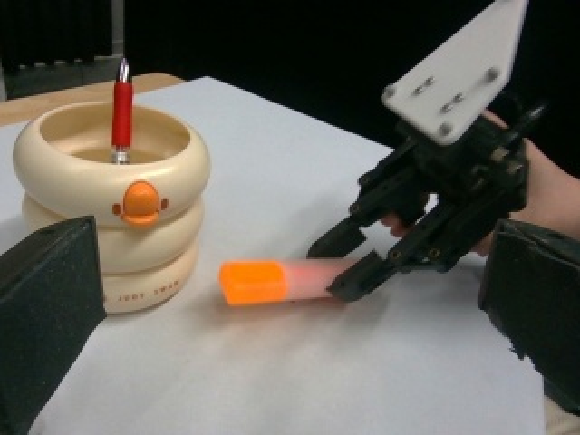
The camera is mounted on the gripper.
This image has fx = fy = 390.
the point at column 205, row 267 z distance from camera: 28.1 centimeters
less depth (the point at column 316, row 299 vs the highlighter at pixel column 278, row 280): the highlighter at pixel column 278, row 280
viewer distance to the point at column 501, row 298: 8.6 centimeters
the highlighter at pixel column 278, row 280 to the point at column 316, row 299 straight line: 5.7 centimeters
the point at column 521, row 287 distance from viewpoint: 8.1 centimeters
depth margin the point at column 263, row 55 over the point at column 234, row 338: 100.7 centimeters
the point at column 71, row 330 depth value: 7.5 centimeters
